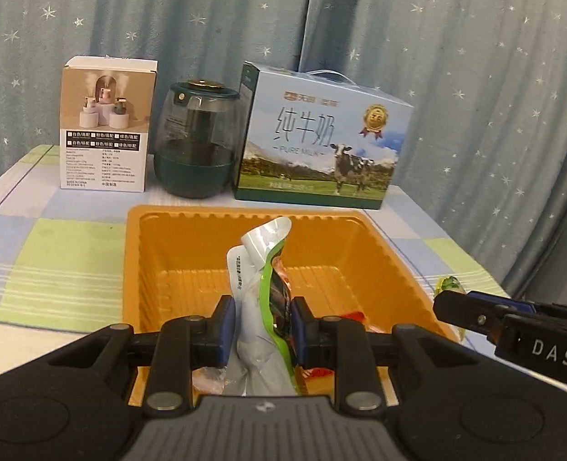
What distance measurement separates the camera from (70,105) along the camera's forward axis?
0.37m

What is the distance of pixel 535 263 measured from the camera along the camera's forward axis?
1.17 metres

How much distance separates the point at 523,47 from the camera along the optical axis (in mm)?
722

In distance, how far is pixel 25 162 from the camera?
0.46m

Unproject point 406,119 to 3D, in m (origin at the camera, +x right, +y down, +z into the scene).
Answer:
(0.211, -0.187, 0.531)

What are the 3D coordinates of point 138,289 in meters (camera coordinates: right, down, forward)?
(-0.107, 0.044, 0.234)

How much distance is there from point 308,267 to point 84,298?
25.5cm

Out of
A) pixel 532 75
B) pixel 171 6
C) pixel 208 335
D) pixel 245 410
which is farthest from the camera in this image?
pixel 532 75

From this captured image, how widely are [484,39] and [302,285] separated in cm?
79.4

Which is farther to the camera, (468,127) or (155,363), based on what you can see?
(468,127)

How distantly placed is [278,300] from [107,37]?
0.64m

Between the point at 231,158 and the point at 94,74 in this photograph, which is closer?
the point at 94,74

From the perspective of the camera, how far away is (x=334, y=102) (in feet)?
1.59

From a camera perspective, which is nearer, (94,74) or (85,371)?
(85,371)

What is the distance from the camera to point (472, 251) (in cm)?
112.6

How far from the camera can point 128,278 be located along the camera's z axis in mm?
239

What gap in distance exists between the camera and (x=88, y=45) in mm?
494

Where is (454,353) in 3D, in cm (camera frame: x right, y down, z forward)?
(4.6, 3.3, 7.8)

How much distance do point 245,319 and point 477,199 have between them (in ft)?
3.78

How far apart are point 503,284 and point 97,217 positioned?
1.50m

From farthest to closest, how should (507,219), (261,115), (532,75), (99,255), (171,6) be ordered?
1. (507,219)
2. (532,75)
3. (171,6)
4. (261,115)
5. (99,255)

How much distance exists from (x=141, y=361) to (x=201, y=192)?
1.369 feet

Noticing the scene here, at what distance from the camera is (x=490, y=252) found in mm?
1094
